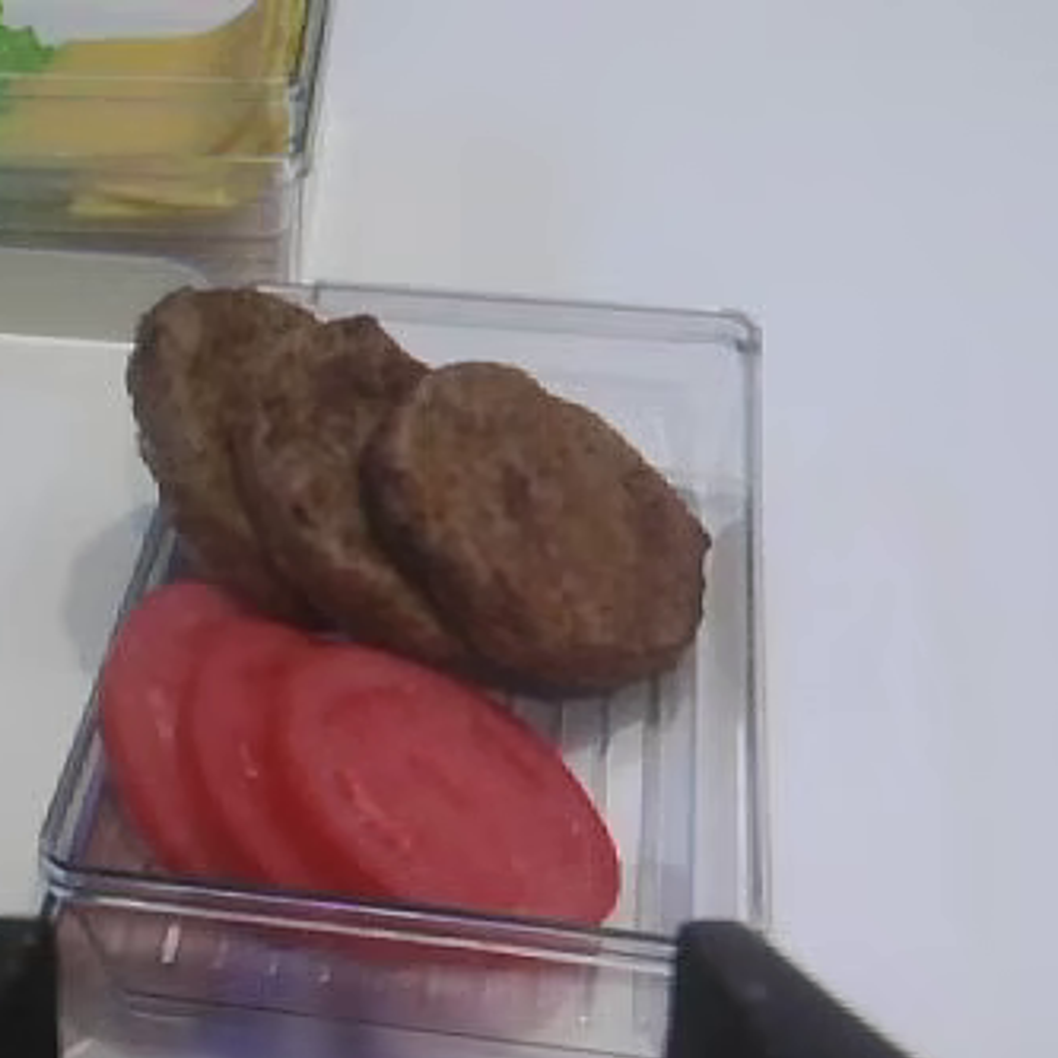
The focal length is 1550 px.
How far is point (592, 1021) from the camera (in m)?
0.310
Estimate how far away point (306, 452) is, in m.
0.340
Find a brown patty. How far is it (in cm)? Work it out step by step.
Position in the image: (544, 538)
Edges: (406, 401), (671, 666)
Apparent size = √((671 − 406)² + (666 − 401)²) = 375 px
Actual size ≈ 8.6 cm
Depth = focal length × actual size / apparent size = 1550 × 8.6 / 375 = 35.5 cm
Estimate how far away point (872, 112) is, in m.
0.552
